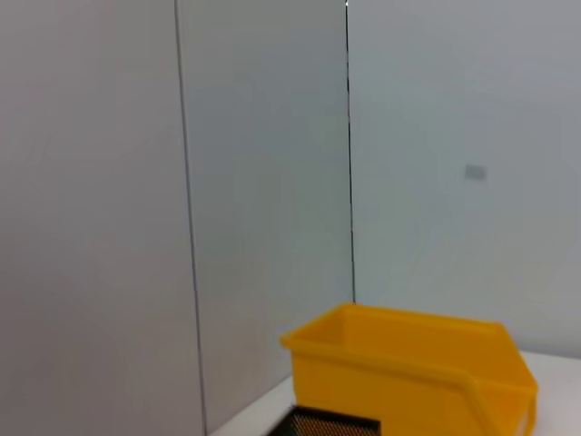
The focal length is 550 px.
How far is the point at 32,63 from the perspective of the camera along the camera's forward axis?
16.77 inches

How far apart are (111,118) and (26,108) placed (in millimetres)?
81

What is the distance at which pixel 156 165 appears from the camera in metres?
0.54

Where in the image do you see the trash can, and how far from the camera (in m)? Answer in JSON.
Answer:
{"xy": [409, 371], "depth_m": 0.485}

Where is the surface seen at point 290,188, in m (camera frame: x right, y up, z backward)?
(0.009, 0.045, -0.763)

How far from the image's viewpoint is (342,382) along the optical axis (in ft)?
1.74

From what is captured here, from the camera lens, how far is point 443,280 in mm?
892

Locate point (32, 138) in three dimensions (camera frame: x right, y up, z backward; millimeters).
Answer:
(-194, 63, -429)

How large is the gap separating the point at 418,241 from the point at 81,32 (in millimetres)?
614

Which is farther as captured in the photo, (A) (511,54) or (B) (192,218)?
(A) (511,54)

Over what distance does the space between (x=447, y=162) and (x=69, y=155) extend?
59.1cm

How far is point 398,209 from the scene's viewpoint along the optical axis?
2.977ft

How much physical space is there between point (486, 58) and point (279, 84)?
31.9 centimetres

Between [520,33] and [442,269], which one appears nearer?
[520,33]

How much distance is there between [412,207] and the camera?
89.7 cm

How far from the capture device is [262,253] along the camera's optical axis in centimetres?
70.5

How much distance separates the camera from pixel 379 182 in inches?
36.04
